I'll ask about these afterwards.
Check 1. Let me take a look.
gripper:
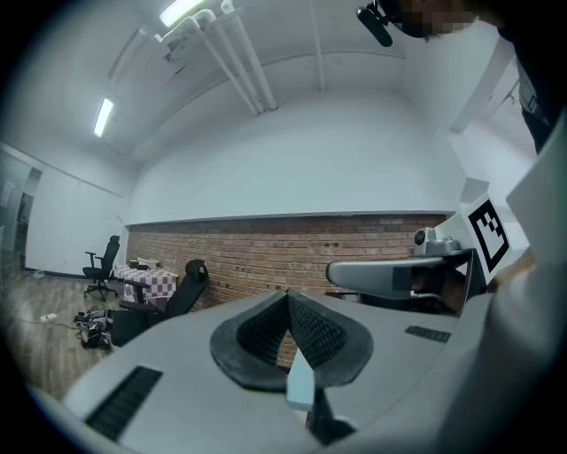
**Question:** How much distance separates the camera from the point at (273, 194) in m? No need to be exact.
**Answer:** 1.07

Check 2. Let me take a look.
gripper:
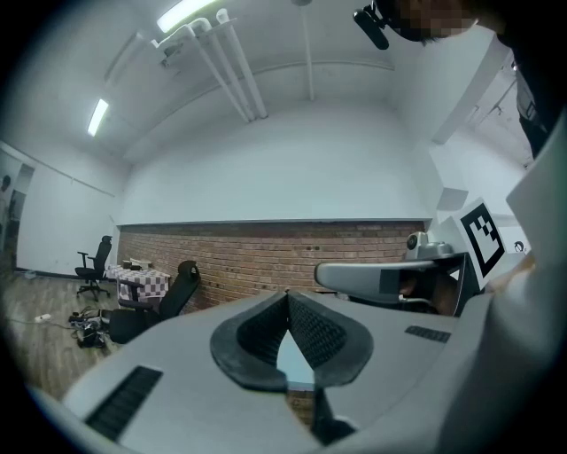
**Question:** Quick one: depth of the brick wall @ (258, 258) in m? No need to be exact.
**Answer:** 1.20

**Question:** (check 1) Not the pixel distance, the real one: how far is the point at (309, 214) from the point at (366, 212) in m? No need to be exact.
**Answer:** 0.41

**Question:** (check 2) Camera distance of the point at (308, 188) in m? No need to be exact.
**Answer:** 1.10

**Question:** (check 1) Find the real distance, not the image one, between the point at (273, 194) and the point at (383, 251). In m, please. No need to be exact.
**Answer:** 0.97

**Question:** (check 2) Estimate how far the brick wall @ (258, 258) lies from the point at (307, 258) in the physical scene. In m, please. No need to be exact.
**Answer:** 0.44

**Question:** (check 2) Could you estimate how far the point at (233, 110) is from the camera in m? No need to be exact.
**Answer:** 1.57

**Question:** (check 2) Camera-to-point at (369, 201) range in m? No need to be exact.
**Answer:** 0.96

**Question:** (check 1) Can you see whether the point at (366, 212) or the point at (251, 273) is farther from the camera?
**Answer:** point at (251, 273)

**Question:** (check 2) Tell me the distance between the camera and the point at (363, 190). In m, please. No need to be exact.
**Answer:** 0.99

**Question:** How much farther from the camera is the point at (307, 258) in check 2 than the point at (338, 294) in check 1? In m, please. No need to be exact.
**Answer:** 0.25

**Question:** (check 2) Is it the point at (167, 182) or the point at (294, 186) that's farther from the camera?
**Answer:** point at (167, 182)

